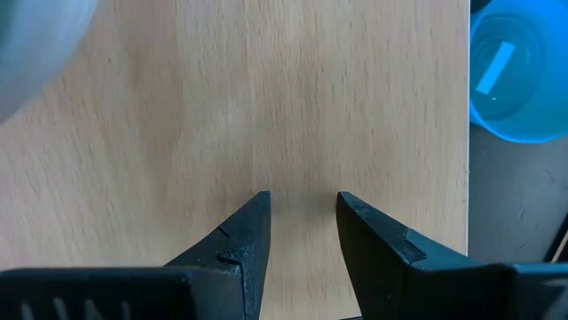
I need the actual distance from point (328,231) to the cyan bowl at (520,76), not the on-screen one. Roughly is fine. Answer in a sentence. In the real scene, point (328,231) and the cyan bowl at (520,76) are separated by 25 cm, point to point.
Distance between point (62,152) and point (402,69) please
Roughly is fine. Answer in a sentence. The real-world distance between point (62,152) and point (402,69) is approximately 13 cm.
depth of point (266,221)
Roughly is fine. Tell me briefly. The depth of point (266,221) is 9 cm.
